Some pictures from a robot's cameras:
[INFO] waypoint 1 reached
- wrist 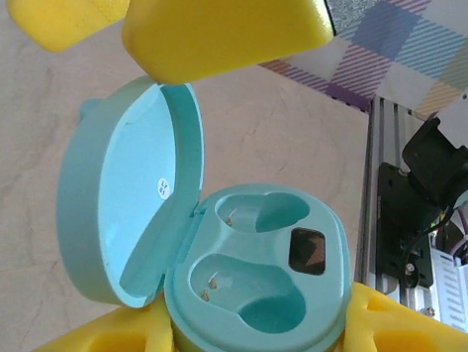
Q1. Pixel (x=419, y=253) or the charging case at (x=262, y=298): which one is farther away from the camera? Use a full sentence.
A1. In this photo, of pixel (x=419, y=253) and the charging case at (x=262, y=298), the more distant one is pixel (x=419, y=253).

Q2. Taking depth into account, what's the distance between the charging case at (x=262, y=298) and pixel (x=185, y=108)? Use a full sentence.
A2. The segment joining the charging case at (x=262, y=298) and pixel (x=185, y=108) has a length of 5.1 cm.

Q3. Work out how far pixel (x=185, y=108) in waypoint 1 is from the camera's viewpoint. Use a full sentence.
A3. Measured from the camera, pixel (x=185, y=108) in waypoint 1 is 10.2 cm away.

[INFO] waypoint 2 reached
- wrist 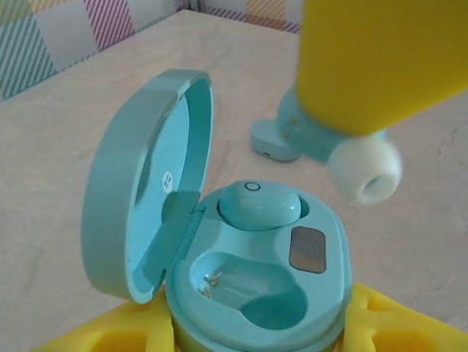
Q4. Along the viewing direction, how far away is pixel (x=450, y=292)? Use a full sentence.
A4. Pixel (x=450, y=292) lies at roughly 29.1 cm from the camera.

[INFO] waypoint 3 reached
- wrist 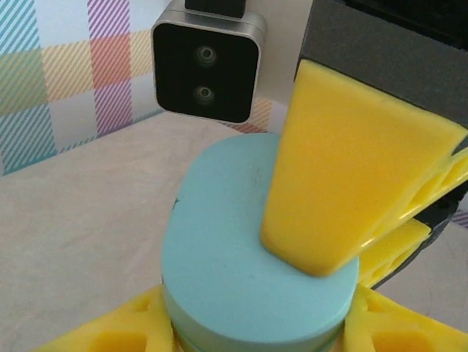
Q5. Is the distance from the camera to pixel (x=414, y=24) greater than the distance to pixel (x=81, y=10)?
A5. no

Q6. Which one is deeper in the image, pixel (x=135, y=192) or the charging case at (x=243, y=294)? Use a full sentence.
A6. Comparing how far the charging case at (x=243, y=294) and pixel (x=135, y=192) are from the camera, the farther is pixel (x=135, y=192).

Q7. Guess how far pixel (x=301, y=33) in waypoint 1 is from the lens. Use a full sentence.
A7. Measured from the camera, pixel (x=301, y=33) in waypoint 1 is 7.3 cm away.

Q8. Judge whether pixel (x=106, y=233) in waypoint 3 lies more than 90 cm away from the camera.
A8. no

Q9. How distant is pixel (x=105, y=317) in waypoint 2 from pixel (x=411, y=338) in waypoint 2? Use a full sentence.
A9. The distance of pixel (x=411, y=338) in waypoint 2 from pixel (x=105, y=317) in waypoint 2 is about 5.6 cm.

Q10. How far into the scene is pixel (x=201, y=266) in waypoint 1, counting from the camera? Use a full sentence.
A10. The camera is separated from pixel (x=201, y=266) in waypoint 1 by 8.3 cm.

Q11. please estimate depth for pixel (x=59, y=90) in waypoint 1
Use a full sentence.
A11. The distance from the camera to pixel (x=59, y=90) in waypoint 1 is 50.5 cm.

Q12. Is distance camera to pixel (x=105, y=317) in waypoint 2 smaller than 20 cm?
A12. yes

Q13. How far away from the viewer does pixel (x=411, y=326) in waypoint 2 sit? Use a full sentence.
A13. The distance between the camera and pixel (x=411, y=326) in waypoint 2 comes out to 6.7 cm.

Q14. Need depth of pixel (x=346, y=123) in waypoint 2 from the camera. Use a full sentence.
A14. The distance between the lens and pixel (x=346, y=123) in waypoint 2 is 6.4 cm.

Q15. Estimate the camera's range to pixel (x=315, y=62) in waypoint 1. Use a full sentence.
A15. The photo places pixel (x=315, y=62) in waypoint 1 at a depth of 73.8 cm.

